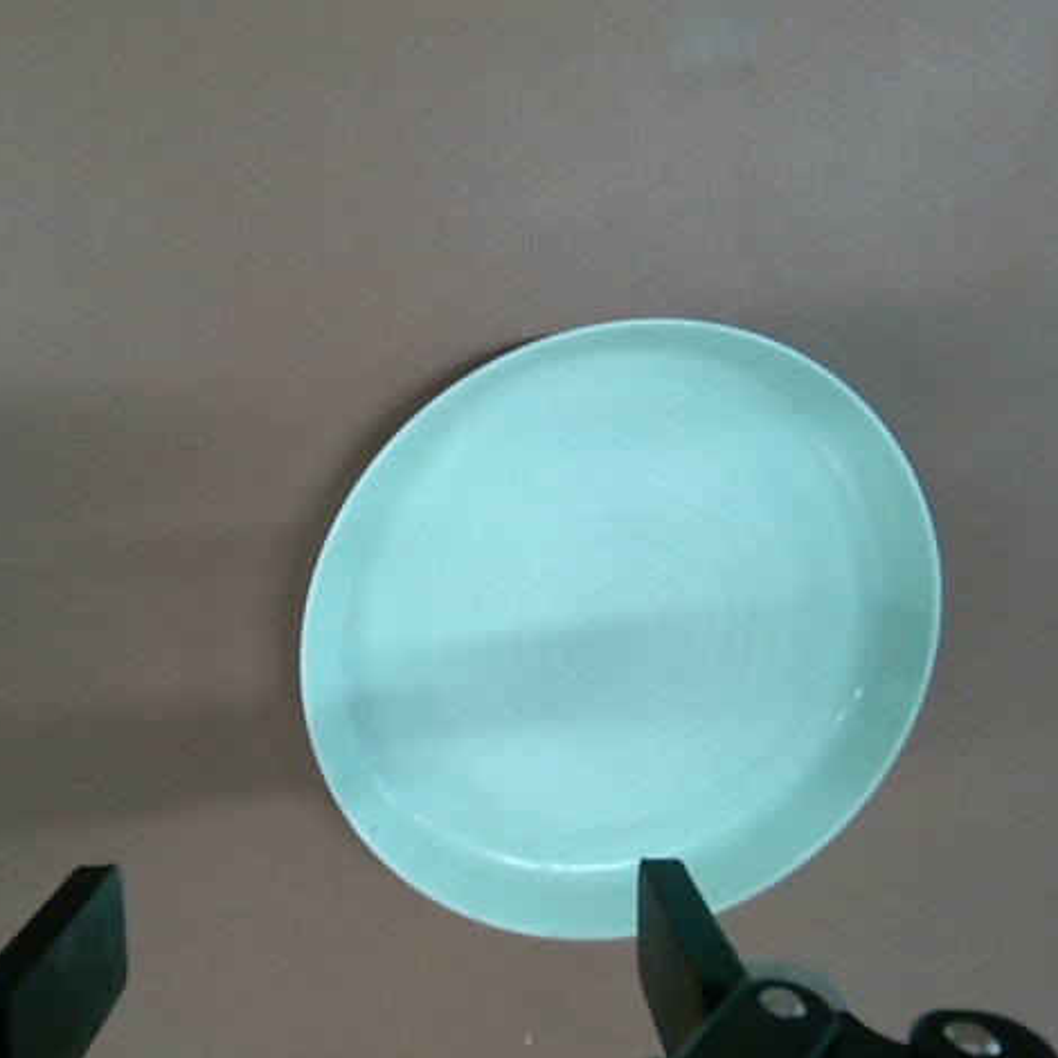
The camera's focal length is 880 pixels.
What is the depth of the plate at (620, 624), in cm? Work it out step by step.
Actual span ≈ 18.8 cm
Edge pixels: (386, 863), (854, 395)
Span in the image = √((854 − 386)² + (863 − 395)²) = 662 px
Distance from the camera = focal length × actual span / span in the image = 880 × 18.8 / 662 = 25.0 cm
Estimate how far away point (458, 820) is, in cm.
26.9
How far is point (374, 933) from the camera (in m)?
0.279
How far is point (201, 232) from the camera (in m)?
0.216
